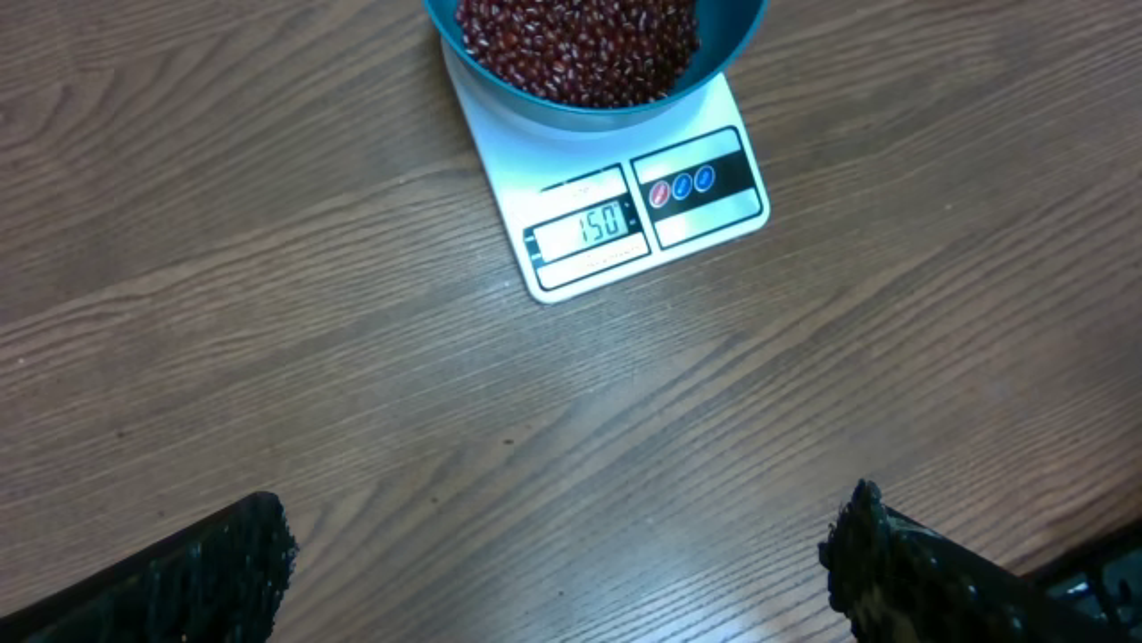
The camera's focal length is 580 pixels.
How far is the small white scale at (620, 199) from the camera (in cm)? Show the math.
Real span ≈ 15.1 cm
Opposite edges: (489, 178), (730, 91)
Apparent span = √((730 - 489)² + (178 - 91)²) = 256 px
Distance = focal length · real span / apparent span = 580 · 15.1 / 256 = 34.2 cm
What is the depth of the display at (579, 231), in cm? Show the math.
Real span ≈ 5.2 cm
Opposite edges: (540, 246), (624, 216)
Apparent span = √((624 - 540)² + (246 - 216)²) = 89 px
Distance = focal length · real span / apparent span = 580 · 5.2 / 89 = 33.9 cm
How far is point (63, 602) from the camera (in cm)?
6.0
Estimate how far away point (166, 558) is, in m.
0.070
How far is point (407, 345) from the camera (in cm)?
33.7
